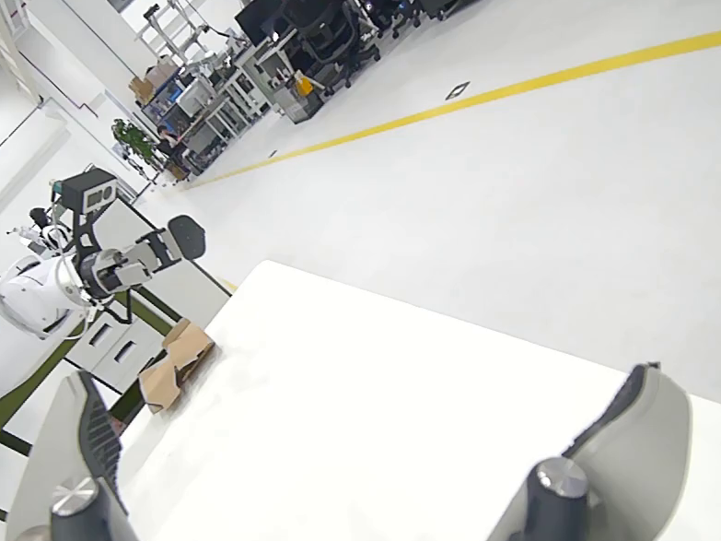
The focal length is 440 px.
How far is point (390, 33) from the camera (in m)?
3.779
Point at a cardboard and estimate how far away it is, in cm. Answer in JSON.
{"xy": [181, 351], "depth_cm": 73.2}
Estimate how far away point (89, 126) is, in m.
5.317
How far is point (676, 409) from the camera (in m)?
0.076
